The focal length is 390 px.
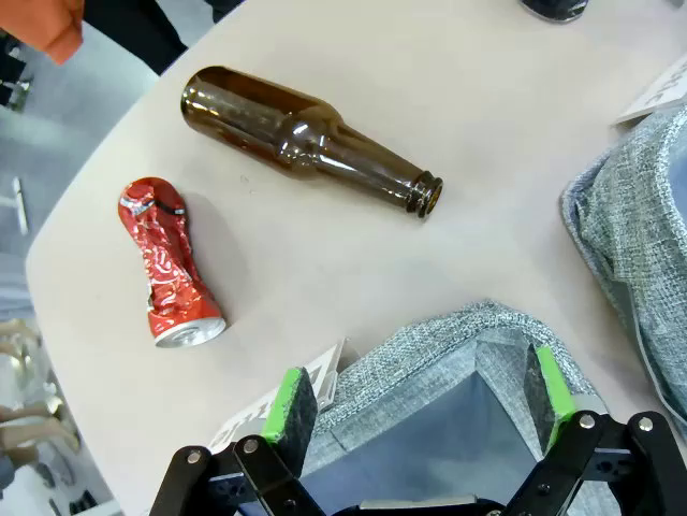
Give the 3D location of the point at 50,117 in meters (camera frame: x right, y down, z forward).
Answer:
(-1.933, -0.965, 1.927)

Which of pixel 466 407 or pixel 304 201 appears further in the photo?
pixel 304 201

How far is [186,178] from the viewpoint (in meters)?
0.30

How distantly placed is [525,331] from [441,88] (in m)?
0.18

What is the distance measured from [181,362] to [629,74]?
411mm

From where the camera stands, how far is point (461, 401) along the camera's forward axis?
22.0 cm

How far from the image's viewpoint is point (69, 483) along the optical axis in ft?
4.83

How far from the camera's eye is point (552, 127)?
22.3 cm

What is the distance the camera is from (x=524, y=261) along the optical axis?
0.22 meters

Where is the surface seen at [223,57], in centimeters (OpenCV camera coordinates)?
(-10.7, -18.5, 30.5)

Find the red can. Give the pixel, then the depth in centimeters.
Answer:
(165,264), 24.9 centimeters

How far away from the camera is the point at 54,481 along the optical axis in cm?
150.7

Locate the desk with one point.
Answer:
(484, 129)

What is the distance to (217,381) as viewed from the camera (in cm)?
27.6

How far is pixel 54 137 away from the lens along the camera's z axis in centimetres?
188.3

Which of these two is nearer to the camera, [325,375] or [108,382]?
[325,375]

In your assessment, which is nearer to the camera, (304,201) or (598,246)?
(598,246)

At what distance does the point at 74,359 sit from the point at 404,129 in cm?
38.2

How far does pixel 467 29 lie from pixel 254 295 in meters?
0.25
